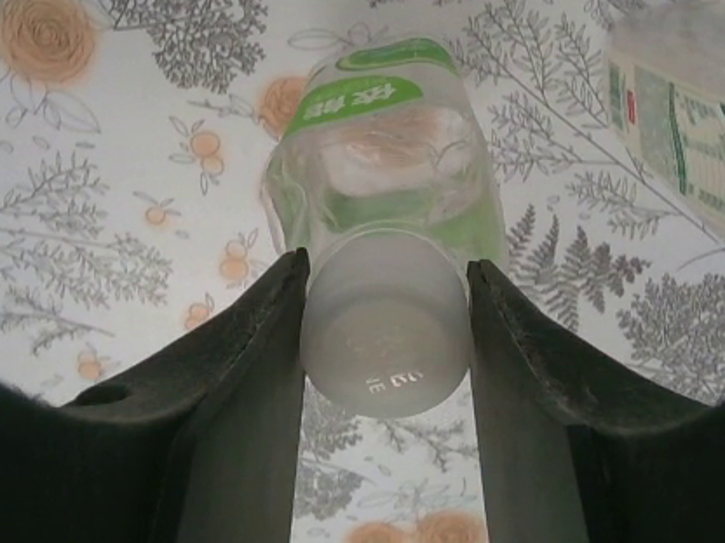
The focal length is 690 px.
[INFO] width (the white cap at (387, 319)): 3.0 centimetres.
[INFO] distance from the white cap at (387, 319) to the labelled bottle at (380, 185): 4.7 centimetres.
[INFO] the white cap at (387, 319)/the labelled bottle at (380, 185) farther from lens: The labelled bottle.
